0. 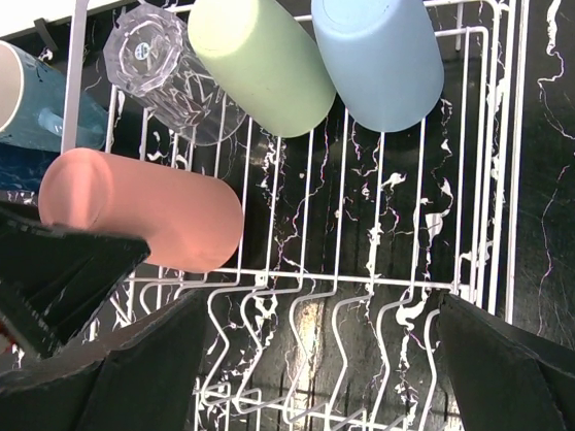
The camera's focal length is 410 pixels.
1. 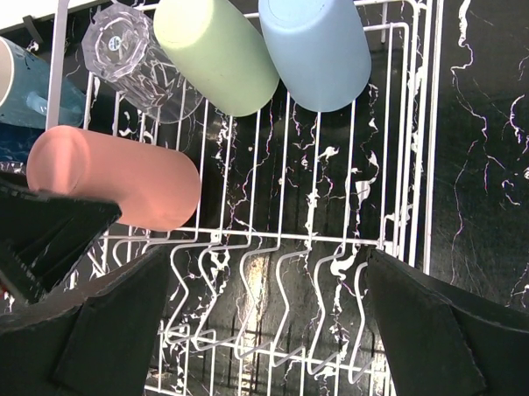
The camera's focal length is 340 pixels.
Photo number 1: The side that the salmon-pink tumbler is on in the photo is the left.
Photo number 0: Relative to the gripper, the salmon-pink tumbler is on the left.
